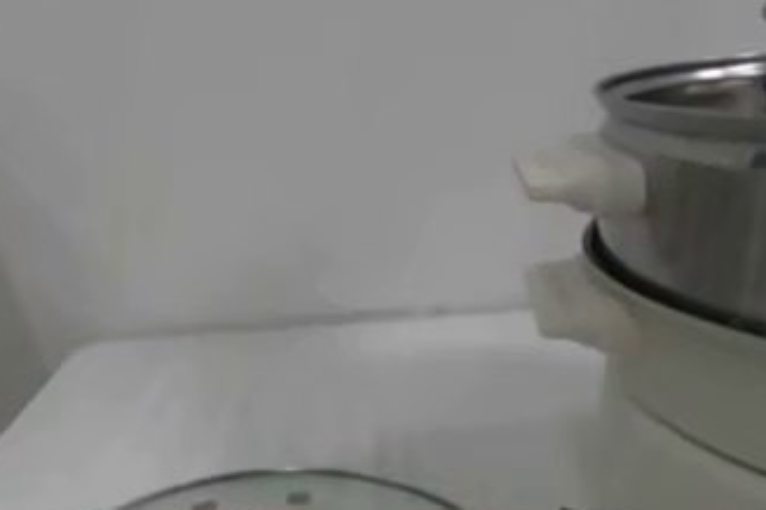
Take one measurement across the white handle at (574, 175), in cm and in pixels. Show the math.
Real size ≈ 5.0 cm
Edge pixels: (518, 175), (645, 175)
Apparent size = 645 − 518 = 127 px
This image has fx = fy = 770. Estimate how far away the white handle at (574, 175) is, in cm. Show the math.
Distance from the camera = focal length × real size / apparent size = 770 × 5.0 / 127 = 30.3 cm
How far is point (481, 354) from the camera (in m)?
0.62
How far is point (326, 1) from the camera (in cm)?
60.8
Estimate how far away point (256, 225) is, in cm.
68.0
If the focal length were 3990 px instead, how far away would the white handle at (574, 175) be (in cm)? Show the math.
Distance from the camera = focal length × real size / apparent size = 3990 × 5.0 / 127 = 157.1 cm
